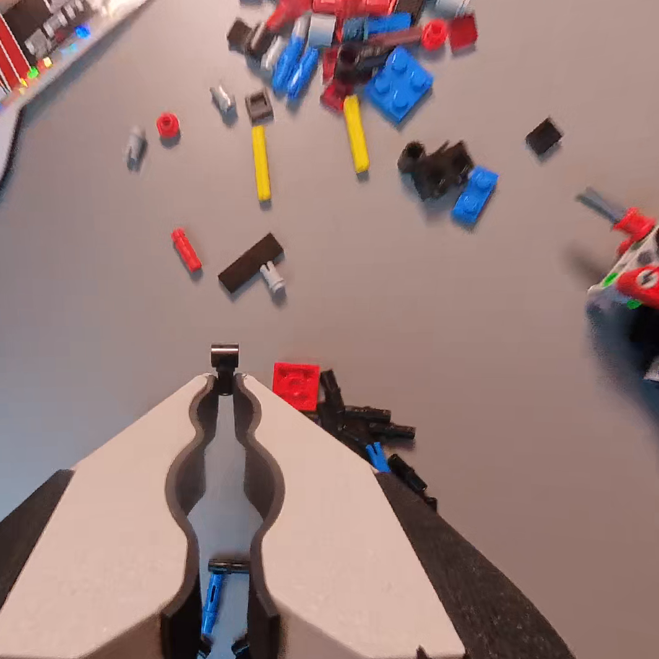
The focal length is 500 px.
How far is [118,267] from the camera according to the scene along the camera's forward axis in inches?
7.08

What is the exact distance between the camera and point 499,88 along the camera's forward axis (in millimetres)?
198

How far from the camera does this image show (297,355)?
18.4cm

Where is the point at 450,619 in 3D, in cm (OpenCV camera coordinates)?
(1.6, 4.1, 6.7)

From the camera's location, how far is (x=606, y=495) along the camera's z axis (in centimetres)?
19.0

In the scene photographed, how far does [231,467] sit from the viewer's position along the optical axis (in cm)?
17.7

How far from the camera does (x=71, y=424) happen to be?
172 mm

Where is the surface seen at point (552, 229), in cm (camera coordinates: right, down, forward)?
(7.0, -2.9, 19.6)

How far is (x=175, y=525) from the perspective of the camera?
0.075 m

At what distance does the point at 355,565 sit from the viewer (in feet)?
0.242

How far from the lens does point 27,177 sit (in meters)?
0.179

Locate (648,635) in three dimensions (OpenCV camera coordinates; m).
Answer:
(0.110, 0.111, 0.186)
